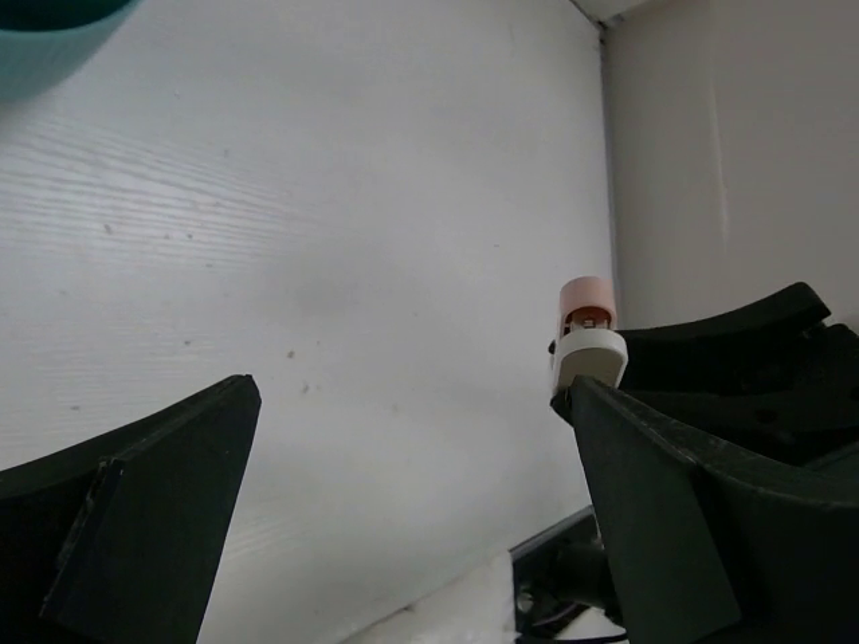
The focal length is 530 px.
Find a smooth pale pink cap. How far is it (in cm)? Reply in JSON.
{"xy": [583, 291], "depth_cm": 20.9}
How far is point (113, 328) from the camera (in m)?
0.27
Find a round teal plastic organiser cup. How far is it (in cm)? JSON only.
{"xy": [48, 36], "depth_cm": 18.0}
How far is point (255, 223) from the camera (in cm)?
34.0
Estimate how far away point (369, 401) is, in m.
0.41
